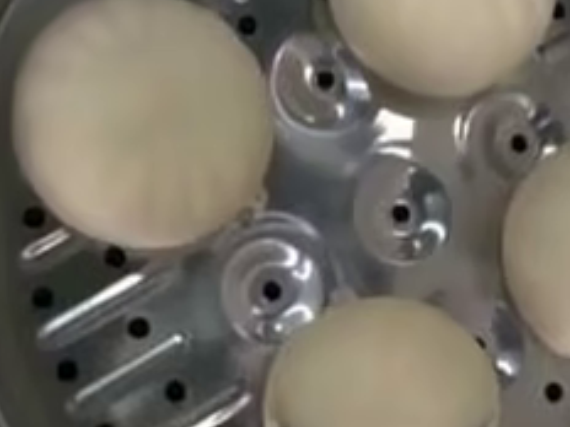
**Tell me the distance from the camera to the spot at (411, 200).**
10.7 inches

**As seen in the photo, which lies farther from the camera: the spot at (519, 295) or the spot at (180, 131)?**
the spot at (519, 295)

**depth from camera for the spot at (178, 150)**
8.7 inches

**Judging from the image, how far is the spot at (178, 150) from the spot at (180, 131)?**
0.2 inches

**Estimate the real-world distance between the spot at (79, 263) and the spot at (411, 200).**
4.2 inches

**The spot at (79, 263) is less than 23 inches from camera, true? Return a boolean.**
true

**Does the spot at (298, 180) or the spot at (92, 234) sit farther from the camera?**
the spot at (298, 180)

